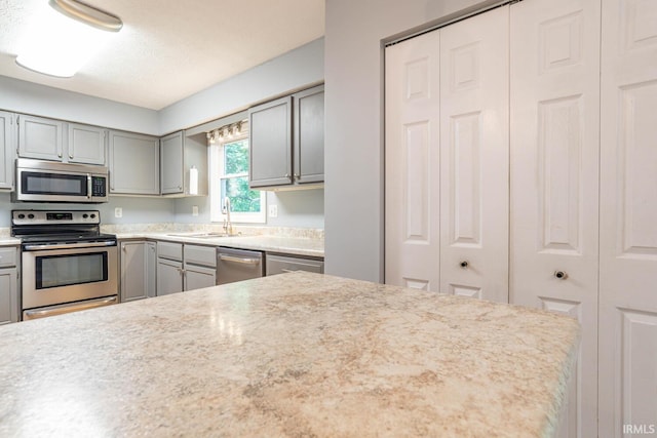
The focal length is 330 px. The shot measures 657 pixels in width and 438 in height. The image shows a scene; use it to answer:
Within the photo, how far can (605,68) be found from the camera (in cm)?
120

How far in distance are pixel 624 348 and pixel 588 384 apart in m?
0.19

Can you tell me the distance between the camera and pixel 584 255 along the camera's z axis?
1241 mm

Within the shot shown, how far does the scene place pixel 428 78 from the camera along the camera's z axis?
1.61m

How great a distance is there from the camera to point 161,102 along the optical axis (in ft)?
12.2

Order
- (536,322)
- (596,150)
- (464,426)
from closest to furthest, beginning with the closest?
1. (464,426)
2. (536,322)
3. (596,150)

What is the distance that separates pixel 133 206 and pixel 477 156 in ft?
13.2

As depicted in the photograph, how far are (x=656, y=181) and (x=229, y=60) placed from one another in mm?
2765

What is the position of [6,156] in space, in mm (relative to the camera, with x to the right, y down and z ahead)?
(-2911, -566, 2980)

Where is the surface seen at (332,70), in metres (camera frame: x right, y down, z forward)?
(0.02, -0.88, 1.94)

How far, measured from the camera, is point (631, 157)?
3.79 ft

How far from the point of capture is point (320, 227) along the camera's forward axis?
2859 mm

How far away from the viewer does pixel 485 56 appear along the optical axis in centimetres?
145

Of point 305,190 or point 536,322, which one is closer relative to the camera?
point 536,322

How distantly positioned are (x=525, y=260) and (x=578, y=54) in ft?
2.67

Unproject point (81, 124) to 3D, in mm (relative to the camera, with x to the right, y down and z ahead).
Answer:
(-2573, -984, 3434)

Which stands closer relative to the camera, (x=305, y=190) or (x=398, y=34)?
(x=398, y=34)

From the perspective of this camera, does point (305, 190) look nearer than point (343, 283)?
No

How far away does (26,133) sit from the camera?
3080mm

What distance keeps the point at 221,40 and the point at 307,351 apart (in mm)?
2525

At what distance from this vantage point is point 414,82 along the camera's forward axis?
1.65 m

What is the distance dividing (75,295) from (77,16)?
2.41 metres

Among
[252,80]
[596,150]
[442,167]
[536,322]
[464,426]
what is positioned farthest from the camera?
[252,80]
